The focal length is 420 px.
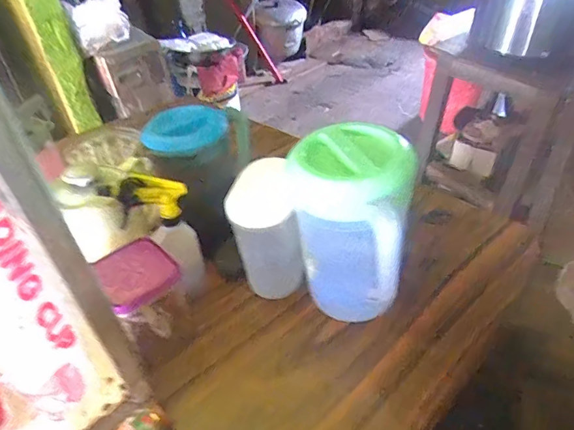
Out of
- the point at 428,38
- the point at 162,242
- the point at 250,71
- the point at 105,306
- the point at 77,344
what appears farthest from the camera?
the point at 250,71

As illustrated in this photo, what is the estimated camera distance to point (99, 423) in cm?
49.4

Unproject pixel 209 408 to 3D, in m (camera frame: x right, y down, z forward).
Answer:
(-0.101, 0.251, 0.549)

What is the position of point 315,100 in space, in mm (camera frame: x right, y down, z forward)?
(162, -657, 2412)

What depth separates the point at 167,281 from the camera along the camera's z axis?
1.748 feet

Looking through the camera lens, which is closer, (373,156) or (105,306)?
(105,306)

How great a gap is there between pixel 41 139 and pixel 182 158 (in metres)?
0.24

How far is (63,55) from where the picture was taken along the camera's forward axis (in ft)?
5.06

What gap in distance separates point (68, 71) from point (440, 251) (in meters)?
1.50

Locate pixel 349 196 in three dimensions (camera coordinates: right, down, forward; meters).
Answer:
(0.070, -0.021, 0.473)

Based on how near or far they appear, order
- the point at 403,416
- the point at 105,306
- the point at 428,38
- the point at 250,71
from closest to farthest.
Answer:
the point at 105,306
the point at 403,416
the point at 428,38
the point at 250,71

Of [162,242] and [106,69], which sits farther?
[106,69]

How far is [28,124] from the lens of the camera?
644 mm

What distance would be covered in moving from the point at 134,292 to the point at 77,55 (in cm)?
139.9

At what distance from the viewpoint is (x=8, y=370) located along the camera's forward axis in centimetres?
43.8

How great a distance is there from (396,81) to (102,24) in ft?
5.63

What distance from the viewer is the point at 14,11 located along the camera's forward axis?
1.45 m

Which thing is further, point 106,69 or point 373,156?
point 106,69

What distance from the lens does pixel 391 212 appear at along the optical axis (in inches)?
17.89

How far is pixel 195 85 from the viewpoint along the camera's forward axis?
1965 mm

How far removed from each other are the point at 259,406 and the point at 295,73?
2379mm

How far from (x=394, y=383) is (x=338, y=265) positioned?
16.7cm

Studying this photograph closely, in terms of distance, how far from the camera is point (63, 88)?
159.5cm
